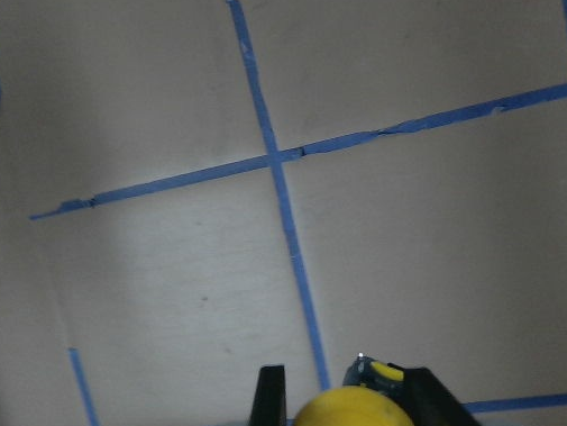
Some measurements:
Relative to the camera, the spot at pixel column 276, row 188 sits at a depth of 17.3 inches.
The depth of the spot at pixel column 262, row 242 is 17.8 inches.
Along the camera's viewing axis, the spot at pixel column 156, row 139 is 18.1 inches out.
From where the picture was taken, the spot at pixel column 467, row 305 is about 16.4 inches away.
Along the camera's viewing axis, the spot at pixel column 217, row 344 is 19.1 inches out.
